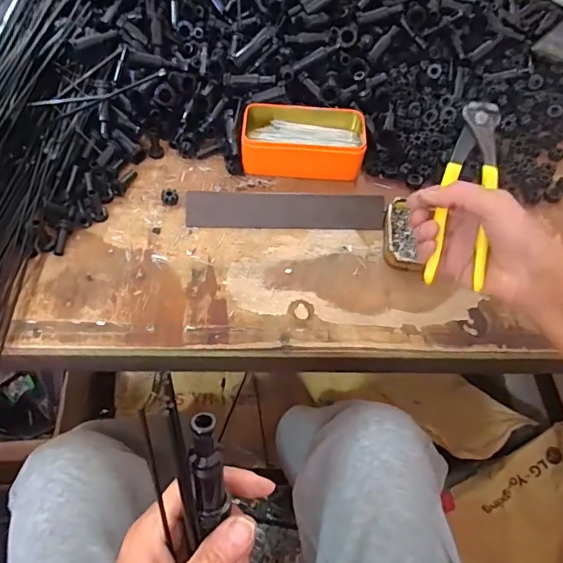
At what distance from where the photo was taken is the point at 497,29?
2.338 feet

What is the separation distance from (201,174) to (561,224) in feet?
1.361

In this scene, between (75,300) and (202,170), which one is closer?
(75,300)

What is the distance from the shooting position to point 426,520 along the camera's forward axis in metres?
0.443

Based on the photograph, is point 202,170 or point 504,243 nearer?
point 504,243

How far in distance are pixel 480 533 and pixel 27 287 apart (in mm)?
942

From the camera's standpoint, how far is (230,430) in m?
1.138

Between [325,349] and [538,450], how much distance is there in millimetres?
658

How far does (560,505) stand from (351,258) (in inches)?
27.31

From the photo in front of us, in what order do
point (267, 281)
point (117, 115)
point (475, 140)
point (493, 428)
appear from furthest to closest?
1. point (493, 428)
2. point (117, 115)
3. point (267, 281)
4. point (475, 140)

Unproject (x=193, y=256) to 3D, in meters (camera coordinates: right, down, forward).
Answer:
(-0.093, -0.027, 0.517)

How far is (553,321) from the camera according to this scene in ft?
1.215

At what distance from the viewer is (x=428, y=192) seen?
16.75 inches

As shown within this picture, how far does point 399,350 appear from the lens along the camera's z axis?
475mm

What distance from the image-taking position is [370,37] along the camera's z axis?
635 mm

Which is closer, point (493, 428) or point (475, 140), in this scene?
point (475, 140)

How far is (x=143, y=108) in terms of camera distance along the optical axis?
0.586 metres

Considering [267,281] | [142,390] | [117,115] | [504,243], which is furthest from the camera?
[142,390]

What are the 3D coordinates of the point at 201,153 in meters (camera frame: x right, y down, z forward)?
(-0.097, -0.155, 0.597)

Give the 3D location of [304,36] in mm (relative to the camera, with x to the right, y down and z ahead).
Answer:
(28, -300, 608)

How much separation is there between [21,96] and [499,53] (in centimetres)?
62.8

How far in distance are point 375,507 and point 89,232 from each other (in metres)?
0.390

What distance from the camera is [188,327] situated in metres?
0.472
